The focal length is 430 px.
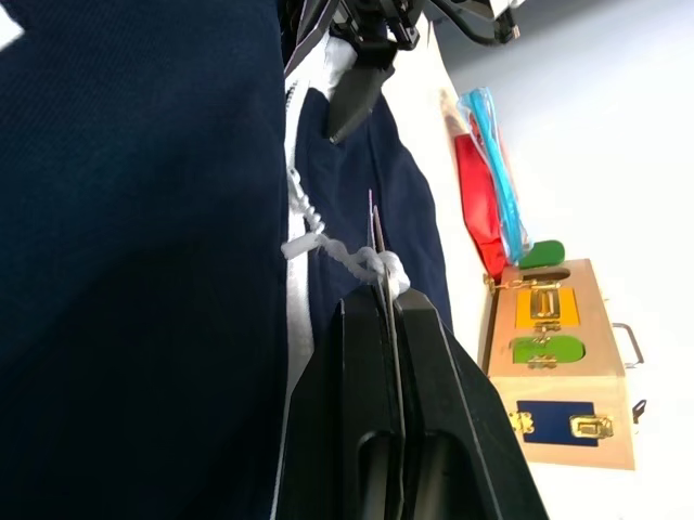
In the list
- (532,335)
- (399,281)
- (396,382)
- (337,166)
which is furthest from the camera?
(532,335)

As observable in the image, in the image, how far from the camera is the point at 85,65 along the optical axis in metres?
0.08

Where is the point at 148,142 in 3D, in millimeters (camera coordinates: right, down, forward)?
(-42, -26, 90)

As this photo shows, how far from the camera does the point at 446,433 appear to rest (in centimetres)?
5.6

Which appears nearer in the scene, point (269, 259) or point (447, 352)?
point (447, 352)

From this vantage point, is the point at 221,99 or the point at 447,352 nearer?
the point at 447,352

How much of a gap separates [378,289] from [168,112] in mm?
62

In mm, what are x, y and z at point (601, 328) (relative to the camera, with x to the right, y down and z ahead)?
(298, 77, 493)

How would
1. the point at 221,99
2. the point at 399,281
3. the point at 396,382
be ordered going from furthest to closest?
1. the point at 221,99
2. the point at 399,281
3. the point at 396,382

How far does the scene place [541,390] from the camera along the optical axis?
450 millimetres

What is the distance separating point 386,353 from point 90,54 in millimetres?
80

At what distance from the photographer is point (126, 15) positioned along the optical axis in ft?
0.29

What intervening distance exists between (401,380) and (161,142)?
0.07 m

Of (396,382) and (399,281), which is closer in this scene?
(396,382)

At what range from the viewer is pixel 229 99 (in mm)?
114

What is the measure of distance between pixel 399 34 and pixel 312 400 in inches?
9.61

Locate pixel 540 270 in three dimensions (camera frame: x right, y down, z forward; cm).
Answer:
(30.7, 1.3, 66.6)

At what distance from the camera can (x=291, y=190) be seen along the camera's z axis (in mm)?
158

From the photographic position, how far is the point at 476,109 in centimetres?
56.3

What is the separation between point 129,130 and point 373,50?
20.0cm

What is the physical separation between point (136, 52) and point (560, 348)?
0.51 metres

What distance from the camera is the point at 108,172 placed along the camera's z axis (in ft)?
0.27

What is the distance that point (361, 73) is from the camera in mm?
250
